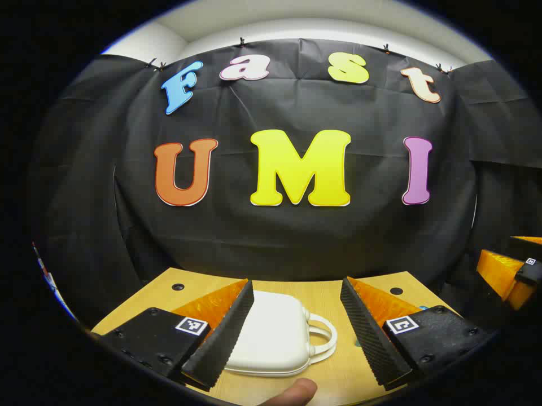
Operator: Distance of the point at <173, 230> from camera < 30 centimeters?
A. Yes
B. No
Robot: B
Operator: What's the length of the vector from the point at <406, 309> to the point at <446, 206>?
A. 78.5 centimeters
B. 113.4 centimeters
Robot: A
Operator: Report the point-to-point distance between the point at <173, 230> and the point at <283, 273>.
A. 31.1 centimeters
B. 47.2 centimeters
Robot: B
Operator: What's the z-distance of the point at <446, 206> from the camera?
A. 23.0 centimeters
B. 101.5 centimeters
C. 48.3 centimeters
Robot: C
Operator: is the camera less than 40 centimeters away from the point at <314, 215>
A. Yes
B. No
Robot: B
